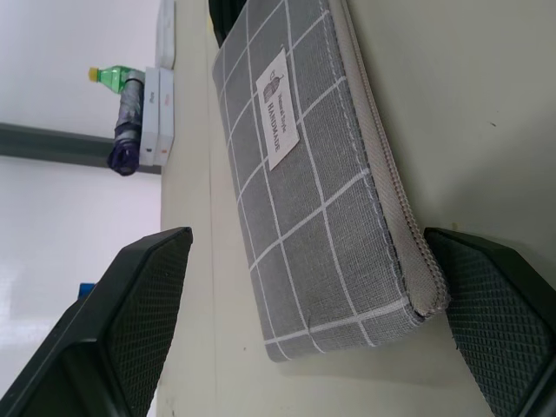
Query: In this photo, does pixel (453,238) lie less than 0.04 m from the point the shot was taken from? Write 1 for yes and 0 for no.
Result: 0
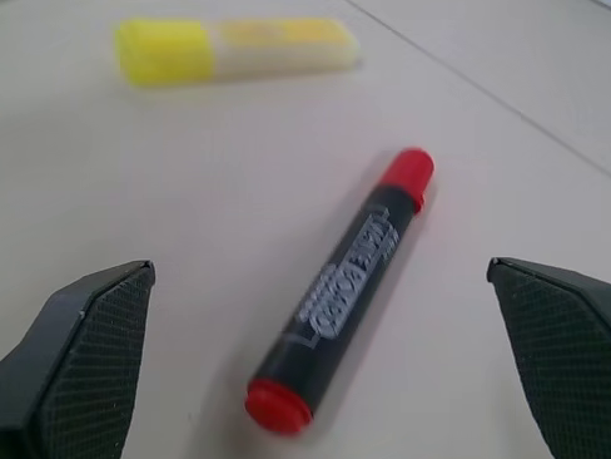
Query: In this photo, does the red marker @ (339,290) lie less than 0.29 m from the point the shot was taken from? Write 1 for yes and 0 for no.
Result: 1
